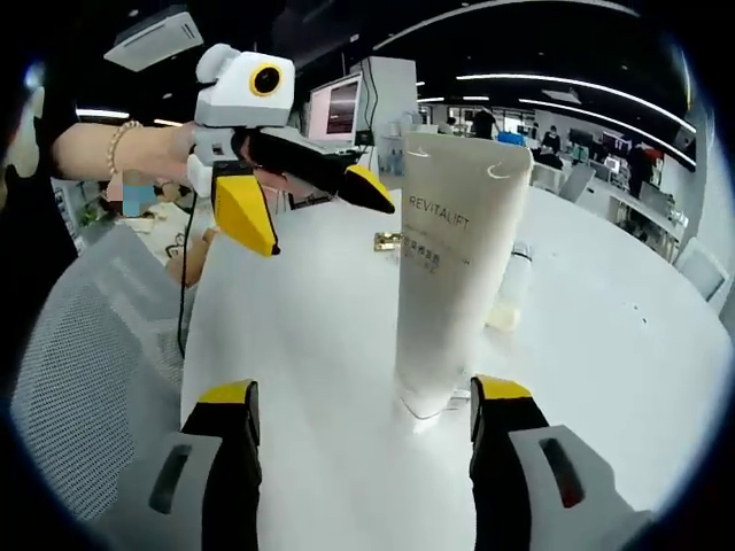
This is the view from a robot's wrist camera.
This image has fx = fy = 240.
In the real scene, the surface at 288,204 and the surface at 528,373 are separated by 70.3 in, point to point.
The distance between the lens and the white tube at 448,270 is 3.2 in.
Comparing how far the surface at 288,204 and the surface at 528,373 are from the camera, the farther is the surface at 288,204.
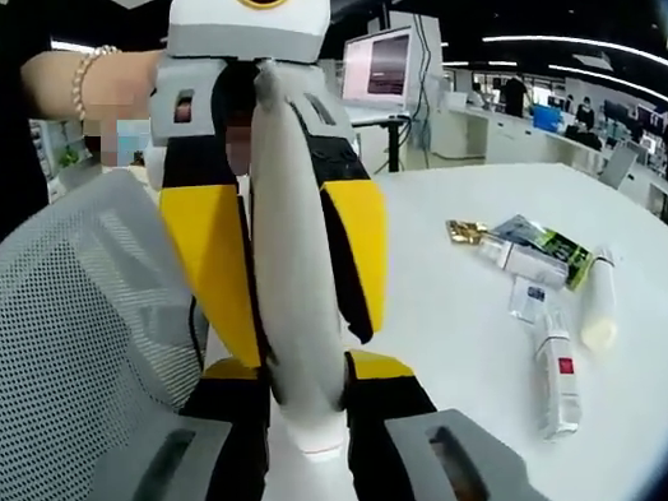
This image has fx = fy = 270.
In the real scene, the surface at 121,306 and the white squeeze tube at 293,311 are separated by 7.7 in, point to point.
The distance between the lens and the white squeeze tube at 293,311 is 2.6 in.
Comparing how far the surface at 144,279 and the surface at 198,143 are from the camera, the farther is the surface at 144,279.
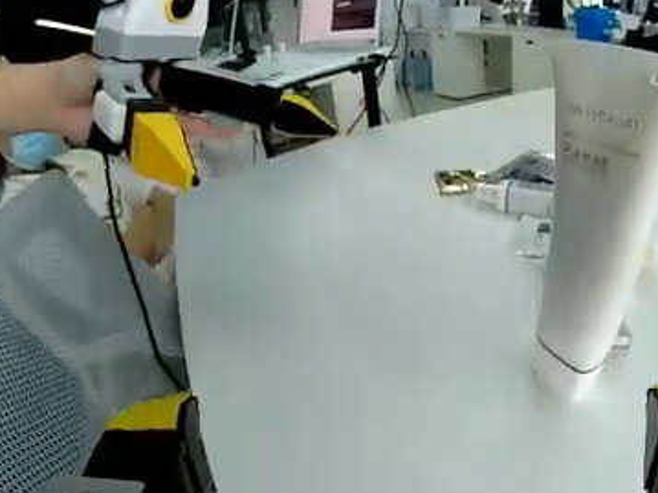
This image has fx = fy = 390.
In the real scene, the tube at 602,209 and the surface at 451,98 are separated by 156.8 in, point to point.
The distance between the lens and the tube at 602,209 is 4.8 in.
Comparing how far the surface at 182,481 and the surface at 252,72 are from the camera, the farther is the surface at 252,72.
